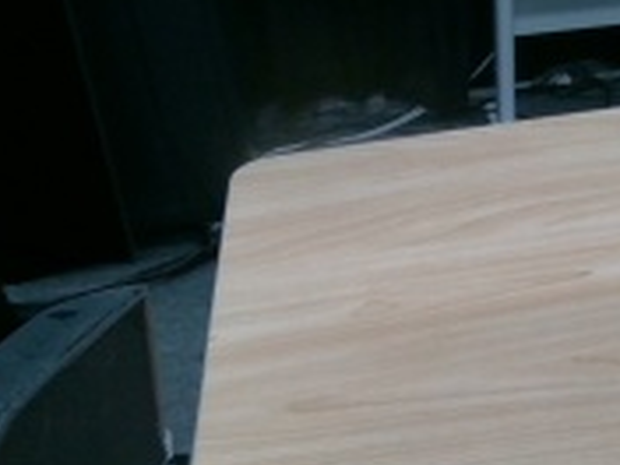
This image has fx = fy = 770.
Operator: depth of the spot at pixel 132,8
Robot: 1.312 metres
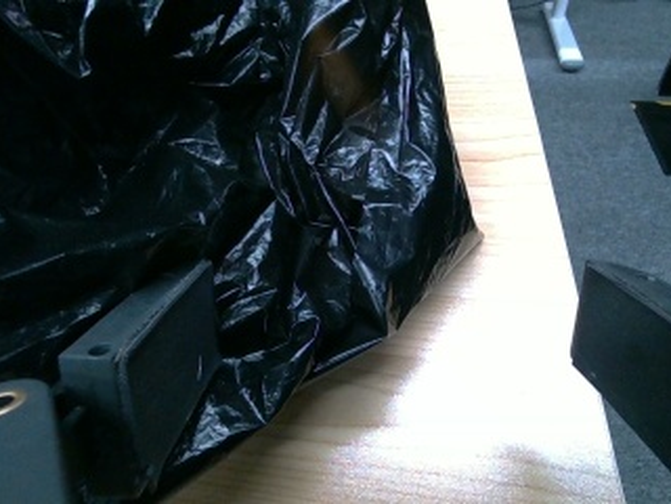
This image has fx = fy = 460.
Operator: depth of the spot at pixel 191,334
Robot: 0.083 metres
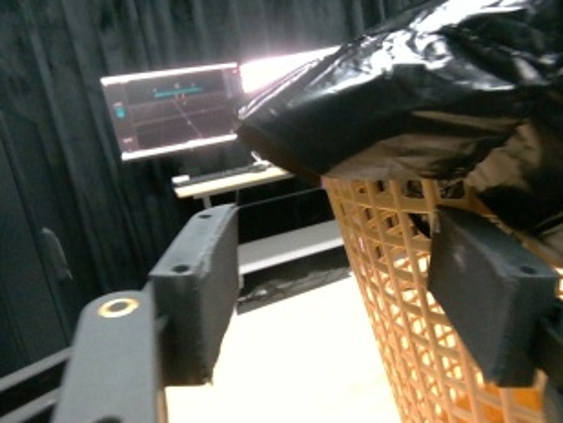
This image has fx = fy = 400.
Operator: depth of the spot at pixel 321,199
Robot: 2.183 metres
